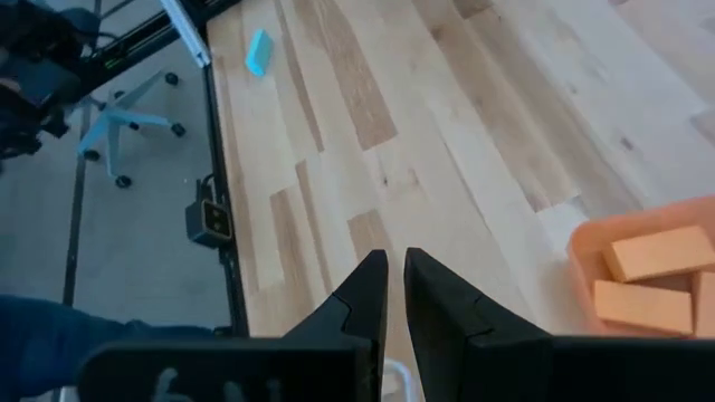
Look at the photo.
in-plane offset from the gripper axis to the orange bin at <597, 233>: 6.7 inches right, 2.5 inches down.
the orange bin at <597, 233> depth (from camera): 10.9 inches.
